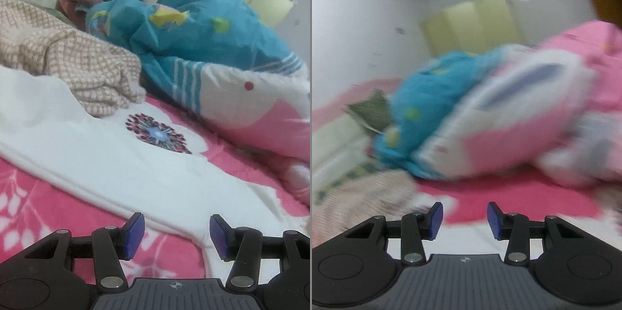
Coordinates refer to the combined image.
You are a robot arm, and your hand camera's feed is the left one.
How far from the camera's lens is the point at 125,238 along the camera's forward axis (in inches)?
3.77

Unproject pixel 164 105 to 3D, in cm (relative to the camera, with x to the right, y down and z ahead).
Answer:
(2.3, -12.1, 53.3)

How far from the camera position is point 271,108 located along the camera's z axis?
430 mm

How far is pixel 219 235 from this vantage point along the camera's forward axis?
0.11m

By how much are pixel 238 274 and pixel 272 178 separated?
549mm

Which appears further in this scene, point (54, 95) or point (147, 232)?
point (54, 95)

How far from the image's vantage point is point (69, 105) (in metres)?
0.27

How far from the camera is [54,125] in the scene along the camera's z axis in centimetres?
24.8

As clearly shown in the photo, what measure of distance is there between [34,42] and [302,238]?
356 mm

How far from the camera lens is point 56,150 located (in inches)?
8.62

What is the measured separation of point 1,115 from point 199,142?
37.6 cm

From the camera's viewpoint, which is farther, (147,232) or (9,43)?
(9,43)

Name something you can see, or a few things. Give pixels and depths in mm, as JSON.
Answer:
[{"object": "beige checked cloth", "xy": [38, 53], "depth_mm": 251}, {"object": "white shirt", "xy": [106, 162], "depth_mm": 250}]

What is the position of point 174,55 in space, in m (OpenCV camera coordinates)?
(0.045, -0.252, 0.519)

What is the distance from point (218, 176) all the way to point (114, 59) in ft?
0.90

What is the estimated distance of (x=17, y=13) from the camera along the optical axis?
0.34m

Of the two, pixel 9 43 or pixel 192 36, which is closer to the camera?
pixel 9 43

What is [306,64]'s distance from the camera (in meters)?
1.83
